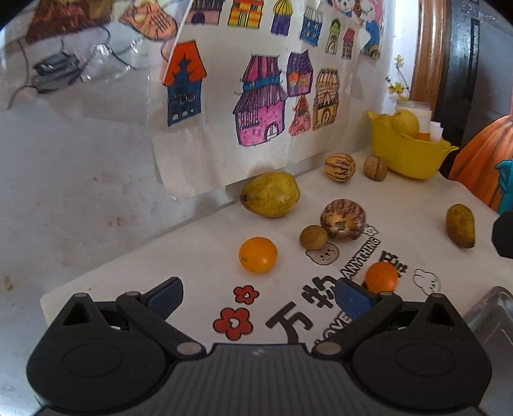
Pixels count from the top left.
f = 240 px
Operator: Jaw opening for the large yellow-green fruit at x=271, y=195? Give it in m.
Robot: roughly 0.071 metres
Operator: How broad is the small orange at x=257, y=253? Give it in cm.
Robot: roughly 3.4 centimetres
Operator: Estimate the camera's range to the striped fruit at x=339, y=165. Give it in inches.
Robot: roughly 14.0 inches
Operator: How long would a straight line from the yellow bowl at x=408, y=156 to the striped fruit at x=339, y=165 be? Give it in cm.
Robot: roughly 16.8 centimetres
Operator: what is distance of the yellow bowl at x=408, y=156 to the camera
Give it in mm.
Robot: roughly 381 millimetres
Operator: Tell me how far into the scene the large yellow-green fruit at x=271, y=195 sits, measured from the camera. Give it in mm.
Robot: roughly 262 millimetres
